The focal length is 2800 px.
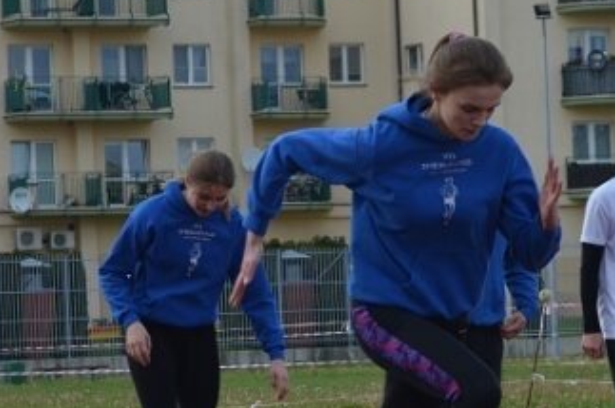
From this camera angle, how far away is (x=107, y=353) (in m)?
56.6

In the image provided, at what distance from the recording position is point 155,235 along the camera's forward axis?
13.4 metres

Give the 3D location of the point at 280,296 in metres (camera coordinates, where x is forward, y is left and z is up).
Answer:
(59.10, 0.56, -1.95)

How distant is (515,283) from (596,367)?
32.8 meters

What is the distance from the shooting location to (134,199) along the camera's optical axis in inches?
3095

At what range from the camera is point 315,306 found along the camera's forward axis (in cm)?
5894

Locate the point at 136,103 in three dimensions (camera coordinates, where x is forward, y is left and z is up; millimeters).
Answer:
(78874, 4795, 2796)

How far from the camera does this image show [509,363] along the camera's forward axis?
48.6 m

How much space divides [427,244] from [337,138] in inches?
18.6

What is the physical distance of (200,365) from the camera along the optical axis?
529 inches

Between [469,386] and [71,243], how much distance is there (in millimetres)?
70368

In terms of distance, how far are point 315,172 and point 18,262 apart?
1881 inches

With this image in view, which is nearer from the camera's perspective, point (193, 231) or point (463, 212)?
point (463, 212)

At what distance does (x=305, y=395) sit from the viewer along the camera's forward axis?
3638 cm

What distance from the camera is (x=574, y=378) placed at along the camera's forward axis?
39450 mm

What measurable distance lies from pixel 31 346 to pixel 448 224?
4736 cm

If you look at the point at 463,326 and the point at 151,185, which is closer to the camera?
the point at 463,326

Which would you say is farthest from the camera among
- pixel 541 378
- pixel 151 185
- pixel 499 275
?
pixel 151 185

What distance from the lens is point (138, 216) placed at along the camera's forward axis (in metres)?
13.4

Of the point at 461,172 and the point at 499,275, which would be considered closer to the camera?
the point at 461,172

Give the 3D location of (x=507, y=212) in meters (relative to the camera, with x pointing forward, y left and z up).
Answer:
(9.63, -0.69, -0.03)

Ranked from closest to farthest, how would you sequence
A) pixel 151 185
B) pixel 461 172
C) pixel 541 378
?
pixel 461 172 → pixel 541 378 → pixel 151 185

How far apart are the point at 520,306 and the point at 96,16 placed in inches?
2646
